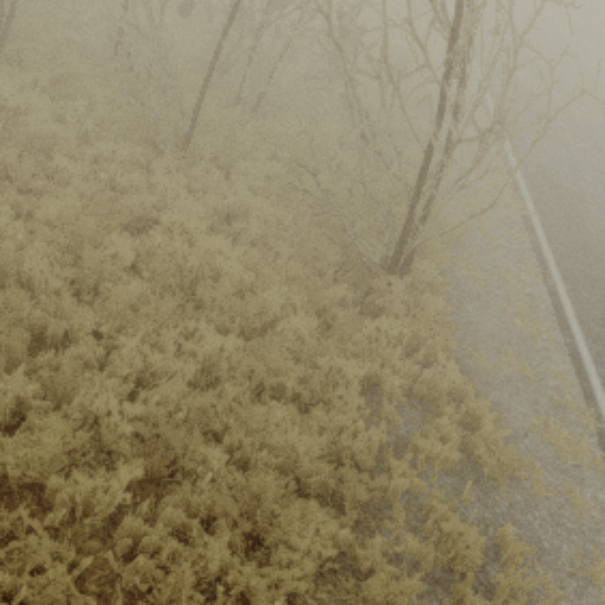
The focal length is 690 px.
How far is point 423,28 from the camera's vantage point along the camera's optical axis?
23423mm

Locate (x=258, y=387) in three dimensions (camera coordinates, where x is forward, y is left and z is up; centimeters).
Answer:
(829, 52, -102)

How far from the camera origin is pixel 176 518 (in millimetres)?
6403

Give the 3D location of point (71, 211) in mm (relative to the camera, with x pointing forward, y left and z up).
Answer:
(8506, 2814, 1120)

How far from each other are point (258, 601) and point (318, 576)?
0.89 m

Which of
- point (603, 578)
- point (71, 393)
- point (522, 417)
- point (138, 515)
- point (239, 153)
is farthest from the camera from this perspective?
point (239, 153)

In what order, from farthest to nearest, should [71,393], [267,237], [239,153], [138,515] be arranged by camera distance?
1. [239,153]
2. [267,237]
3. [71,393]
4. [138,515]

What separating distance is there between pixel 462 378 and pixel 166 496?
171 inches

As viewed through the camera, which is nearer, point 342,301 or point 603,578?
point 603,578

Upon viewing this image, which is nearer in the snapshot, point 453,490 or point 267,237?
point 453,490

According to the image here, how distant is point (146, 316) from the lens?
25.8 ft

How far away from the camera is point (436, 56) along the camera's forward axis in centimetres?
2247

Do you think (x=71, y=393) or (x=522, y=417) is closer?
(x=71, y=393)

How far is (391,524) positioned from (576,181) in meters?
13.0

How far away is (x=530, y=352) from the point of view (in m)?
10.8

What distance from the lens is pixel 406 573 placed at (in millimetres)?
6550

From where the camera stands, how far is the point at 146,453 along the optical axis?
22.1ft

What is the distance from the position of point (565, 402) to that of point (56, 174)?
8002 mm

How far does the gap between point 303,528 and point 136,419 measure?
203cm

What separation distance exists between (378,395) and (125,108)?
20.1 feet

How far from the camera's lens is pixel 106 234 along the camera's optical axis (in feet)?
28.4

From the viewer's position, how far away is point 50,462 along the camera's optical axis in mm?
6194

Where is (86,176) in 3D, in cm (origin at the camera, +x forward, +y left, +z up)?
(995, 308, 180)
